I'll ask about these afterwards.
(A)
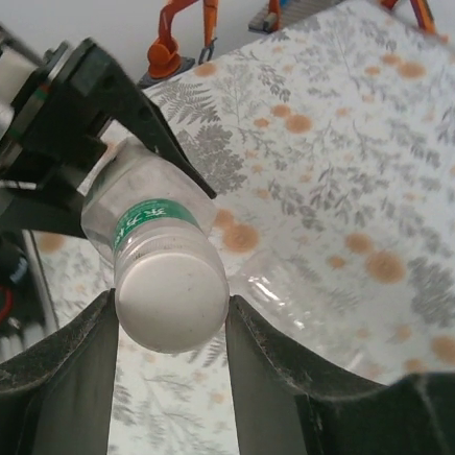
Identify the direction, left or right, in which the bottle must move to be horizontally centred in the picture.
Right
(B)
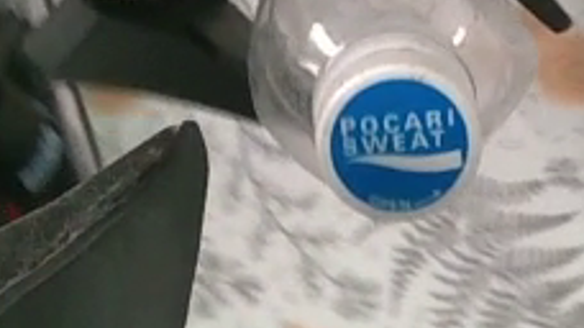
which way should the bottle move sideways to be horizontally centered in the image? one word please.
Left
